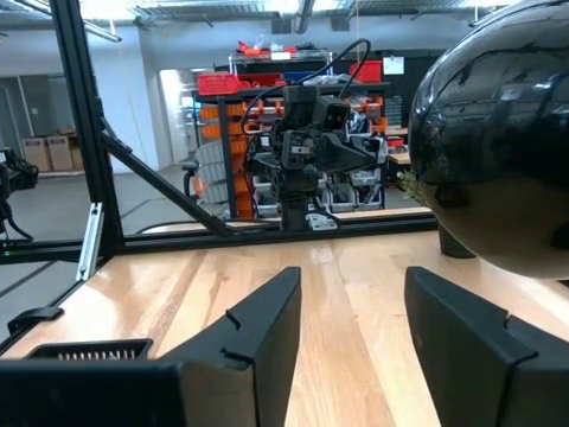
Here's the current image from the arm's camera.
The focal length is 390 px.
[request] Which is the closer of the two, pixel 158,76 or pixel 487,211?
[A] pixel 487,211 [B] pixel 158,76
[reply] [A]
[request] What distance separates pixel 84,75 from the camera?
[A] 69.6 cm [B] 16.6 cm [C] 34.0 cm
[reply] [A]
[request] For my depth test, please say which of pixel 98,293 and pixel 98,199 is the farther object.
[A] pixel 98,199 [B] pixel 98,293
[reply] [A]
